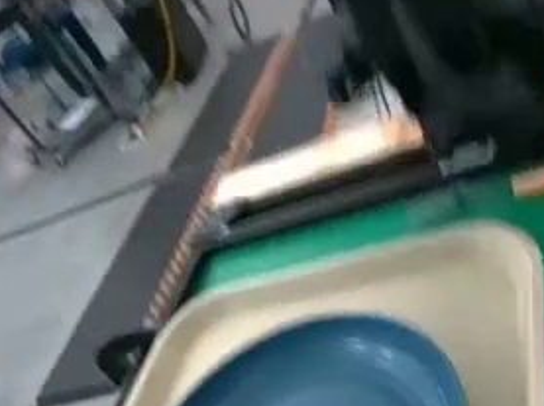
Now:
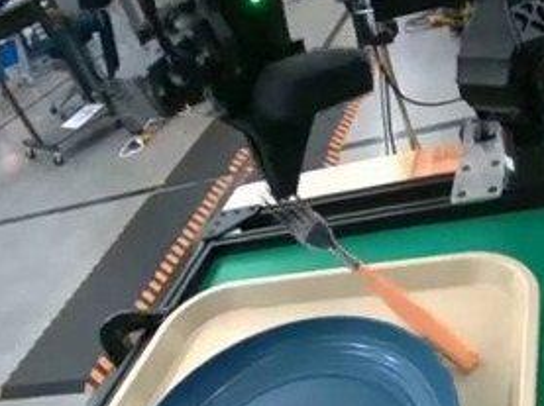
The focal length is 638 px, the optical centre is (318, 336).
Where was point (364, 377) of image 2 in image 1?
[365, 380]
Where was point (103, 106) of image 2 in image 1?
[96, 101]
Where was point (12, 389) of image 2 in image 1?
[48, 398]
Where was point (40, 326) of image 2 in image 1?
[66, 332]
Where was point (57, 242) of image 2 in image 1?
[72, 245]
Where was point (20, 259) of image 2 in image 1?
[38, 268]
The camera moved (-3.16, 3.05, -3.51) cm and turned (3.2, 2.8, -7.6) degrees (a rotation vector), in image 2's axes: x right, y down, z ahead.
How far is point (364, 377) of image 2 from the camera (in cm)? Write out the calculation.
Same point in image 1: (365, 380)
Lens distortion: small
With the camera's turn undone = (365, 380) rotated by (-3.2, -2.8, 7.6) degrees = (325, 420)
Parallax in y = 420 − 377 = 43 px
Pixels from centre = 420 − 336 = 84 px
Depth = (focal length × move down − pixels from centre × move ahead) ÷ parallax = (638 × 3.05 − 84 × (-3.51)) ÷ 43 = (1945.9 − (-294.84)) ÷ 43 = 2240.74 ÷ 43 = 52.1 cm
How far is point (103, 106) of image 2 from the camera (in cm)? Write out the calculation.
Same point in image 1: (96, 101)
Lens distortion: small
With the camera's turn undone = (96, 101) rotated by (-3.2, -2.8, 7.6) degrees = (96, 108)
Parallax in x = 96 − 103 = -7 px, too small to triangulate
Estimated depth ≈ 549.7 cm
